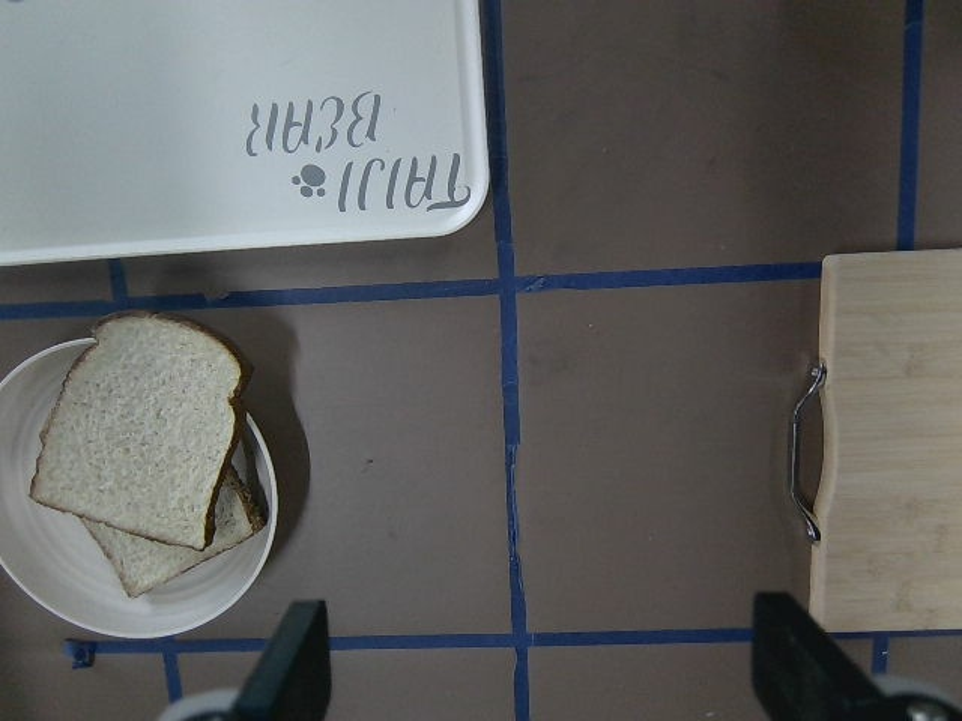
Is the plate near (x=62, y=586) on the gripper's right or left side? Left, as far as I can tell.
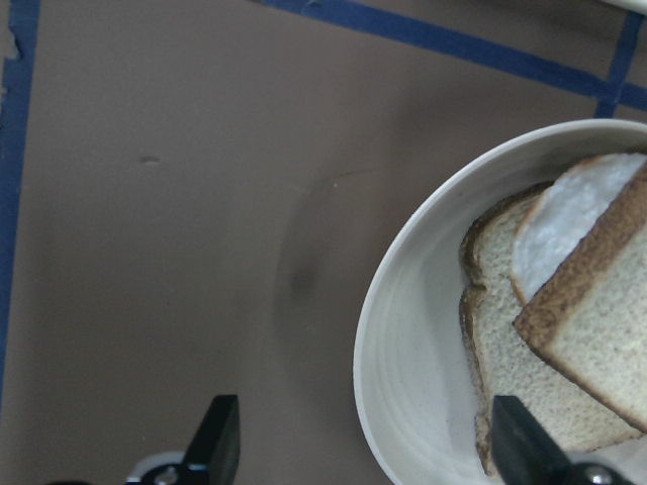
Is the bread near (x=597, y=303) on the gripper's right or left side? Right, as far as I can tell.
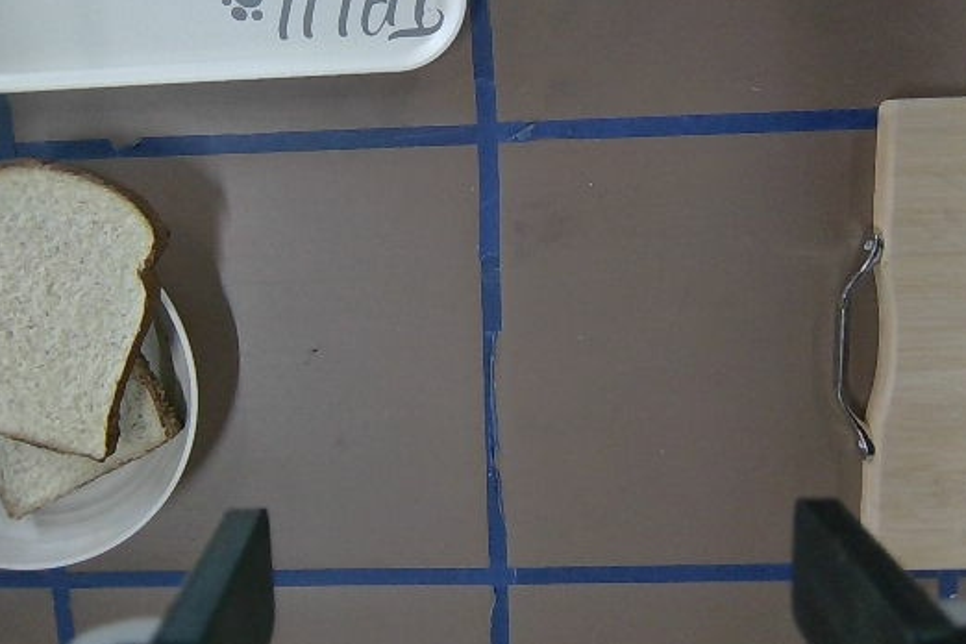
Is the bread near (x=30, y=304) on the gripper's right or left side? Left, as far as I can tell.
